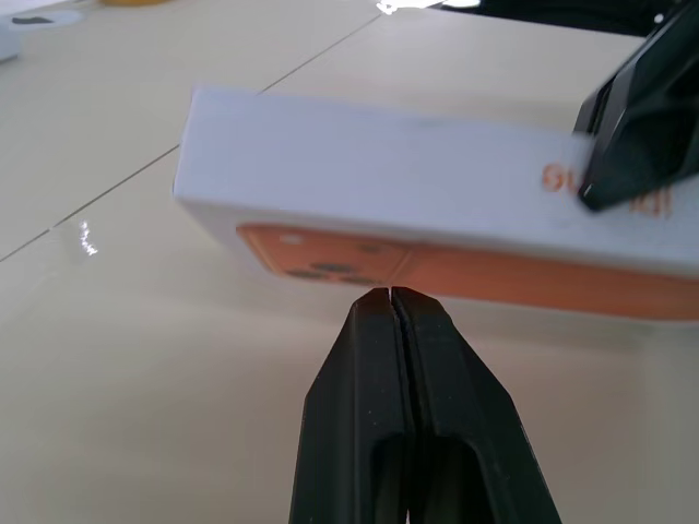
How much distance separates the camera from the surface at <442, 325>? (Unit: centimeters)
Depth: 7.4 cm.
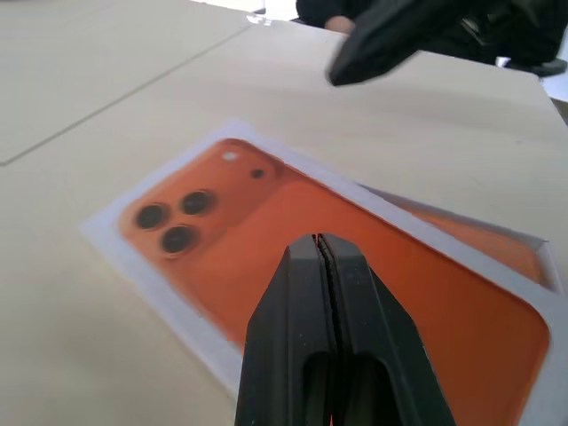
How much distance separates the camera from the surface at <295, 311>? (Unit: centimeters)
Depth: 6.4 cm.
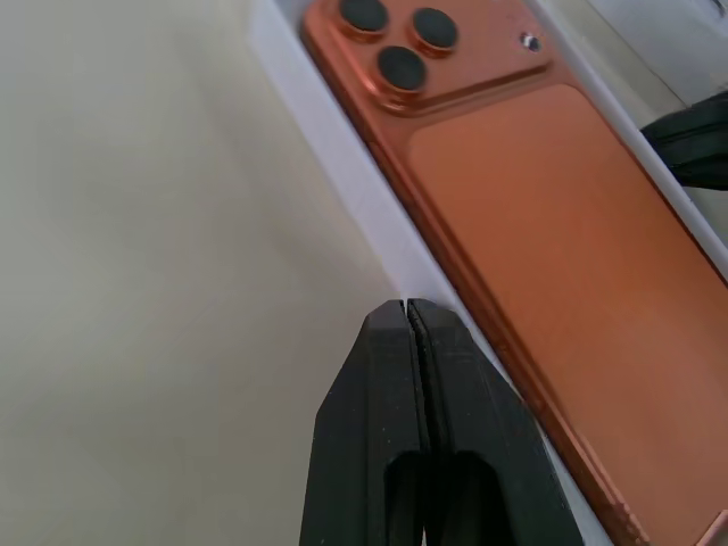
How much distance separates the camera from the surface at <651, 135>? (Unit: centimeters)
Depth: 15.0 cm.
